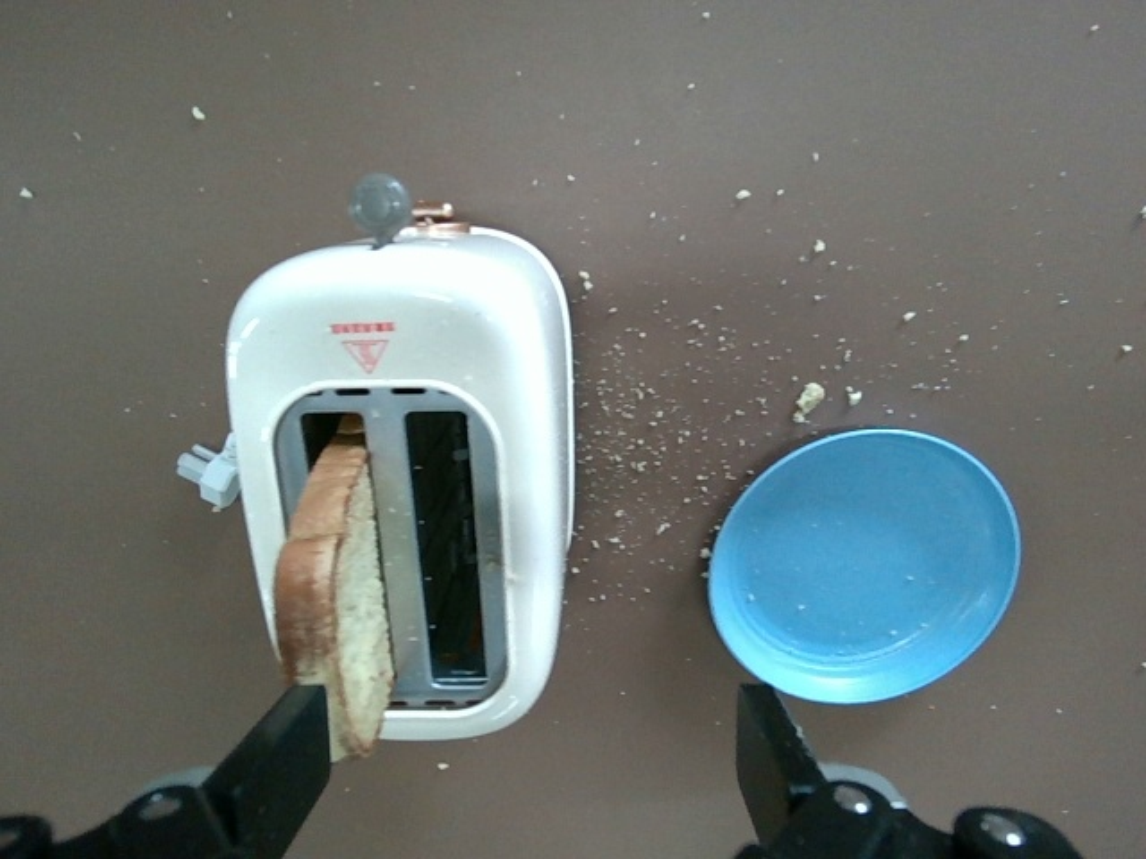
Q: Tell me how far into the scene the white toaster sits, measured from the camera. Give it in inches. Number only.
A: 10.3
Q: Set the gripper width for the blue plate: how wide is it, in inches? Number only.
A: 7.8
Q: what's the real distance the white toaster seen at (x=511, y=340) to the blue plate seen at (x=865, y=562)
Give it in inches. Number only.
A: 12.5
